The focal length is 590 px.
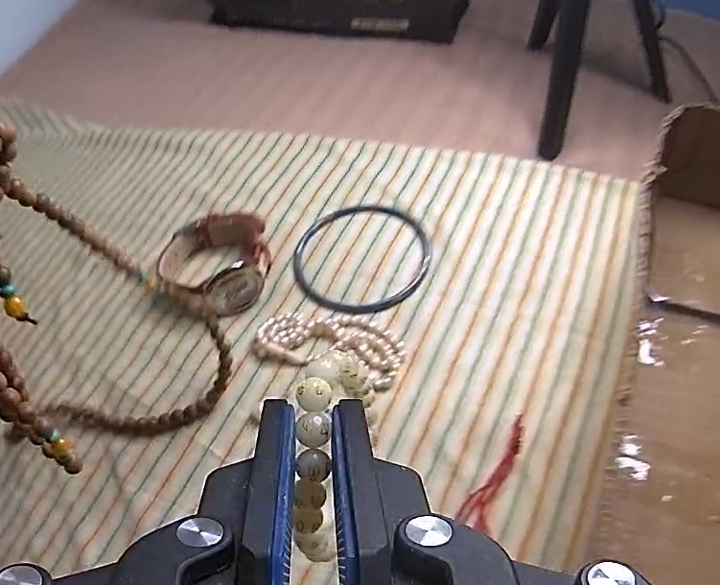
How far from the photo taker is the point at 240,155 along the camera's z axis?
364 mm

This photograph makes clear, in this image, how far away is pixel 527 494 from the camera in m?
0.220

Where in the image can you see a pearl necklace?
(324, 342)

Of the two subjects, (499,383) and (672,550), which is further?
(499,383)

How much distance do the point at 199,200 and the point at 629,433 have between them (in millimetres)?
268

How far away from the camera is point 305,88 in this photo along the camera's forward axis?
0.410m

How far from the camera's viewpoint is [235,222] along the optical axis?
1.024ft

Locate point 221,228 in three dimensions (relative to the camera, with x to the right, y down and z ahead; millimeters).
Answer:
(-75, -35, 315)

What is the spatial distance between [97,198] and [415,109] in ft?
0.722

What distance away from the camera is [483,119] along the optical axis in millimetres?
367

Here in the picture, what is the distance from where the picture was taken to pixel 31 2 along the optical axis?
1.701 feet

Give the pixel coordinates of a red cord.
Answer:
(502, 467)

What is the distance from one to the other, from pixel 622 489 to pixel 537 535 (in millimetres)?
39

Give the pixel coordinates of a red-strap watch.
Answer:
[220, 264]

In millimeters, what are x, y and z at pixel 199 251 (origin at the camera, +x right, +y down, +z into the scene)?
(-90, -23, 323)

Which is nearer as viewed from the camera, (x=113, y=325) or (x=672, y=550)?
(x=672, y=550)

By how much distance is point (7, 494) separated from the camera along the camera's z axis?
0.790ft

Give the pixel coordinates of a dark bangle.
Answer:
[362,259]

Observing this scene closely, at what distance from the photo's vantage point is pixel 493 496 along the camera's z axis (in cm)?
22.2

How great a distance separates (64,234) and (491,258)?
260 mm

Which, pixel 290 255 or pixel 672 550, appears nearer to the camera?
pixel 672 550

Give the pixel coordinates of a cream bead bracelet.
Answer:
(313, 461)
